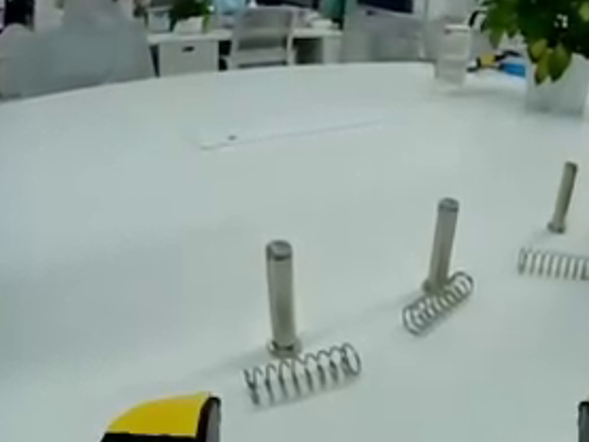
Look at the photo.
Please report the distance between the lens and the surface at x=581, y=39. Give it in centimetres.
Estimated at 66.7 centimetres.
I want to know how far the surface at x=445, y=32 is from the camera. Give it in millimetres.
Roughly 957 millimetres.
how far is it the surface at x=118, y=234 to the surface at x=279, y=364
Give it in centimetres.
18.7 centimetres or so.
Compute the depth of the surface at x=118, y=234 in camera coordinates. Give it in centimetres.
Around 32.7 centimetres.
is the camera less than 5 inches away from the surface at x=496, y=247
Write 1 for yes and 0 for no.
0
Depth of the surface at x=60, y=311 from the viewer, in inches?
About 9.6 inches from the camera.
